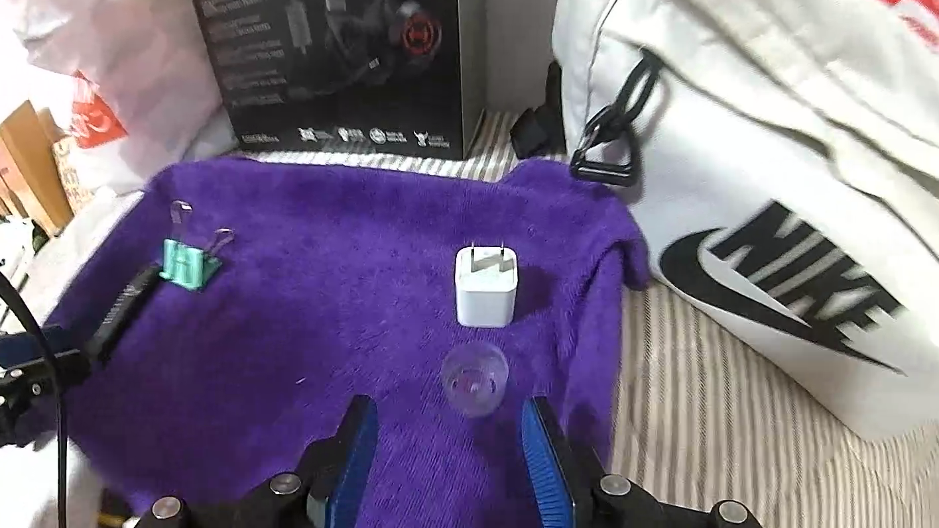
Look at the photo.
Q1. With image x growing to the right, if the target is the clip and the gripper is at the white charger plug, is the error (target x minus gripper x) positive or negative?
A1. Negative.

Q2. In standard image coordinates, is the x value of the clip greater than half the image width?
A2. No.

